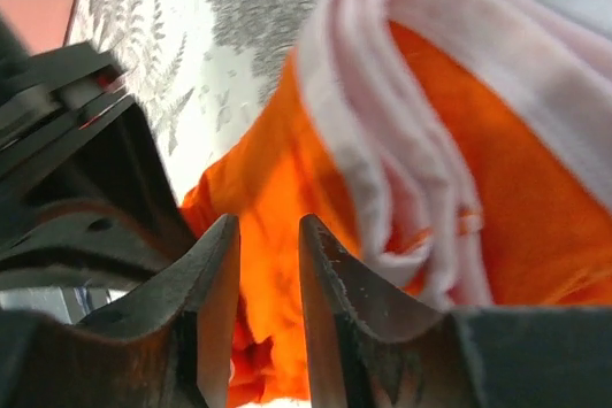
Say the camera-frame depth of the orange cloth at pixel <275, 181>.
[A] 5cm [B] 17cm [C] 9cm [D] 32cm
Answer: B
